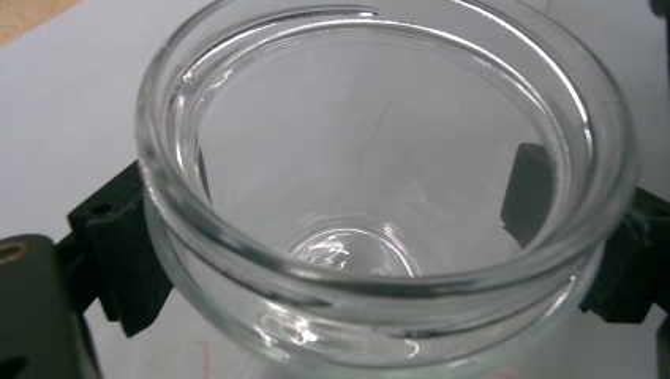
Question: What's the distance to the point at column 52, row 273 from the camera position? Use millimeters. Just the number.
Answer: 61

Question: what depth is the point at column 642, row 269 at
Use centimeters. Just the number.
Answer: 7.0

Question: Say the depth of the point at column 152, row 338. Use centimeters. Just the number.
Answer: 16.5

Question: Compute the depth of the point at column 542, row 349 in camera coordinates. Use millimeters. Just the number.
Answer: 170

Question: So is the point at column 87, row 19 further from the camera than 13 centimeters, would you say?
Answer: Yes.

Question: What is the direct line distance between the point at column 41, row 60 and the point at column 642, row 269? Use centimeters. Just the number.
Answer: 37.7

